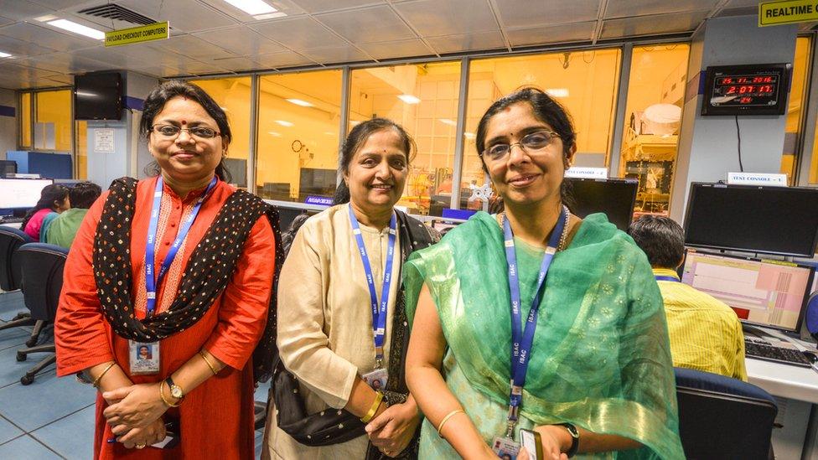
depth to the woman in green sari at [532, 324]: 0.821 meters.
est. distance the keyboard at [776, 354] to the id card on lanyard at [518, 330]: 1.473 meters.
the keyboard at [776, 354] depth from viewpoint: 1.694 meters.
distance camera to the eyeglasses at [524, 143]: 0.856 meters.
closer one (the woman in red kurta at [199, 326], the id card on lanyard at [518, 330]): The id card on lanyard.
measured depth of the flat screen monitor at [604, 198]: 2.057 meters.
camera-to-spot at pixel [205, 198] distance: 1.124 meters.
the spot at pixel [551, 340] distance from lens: 0.792 meters.
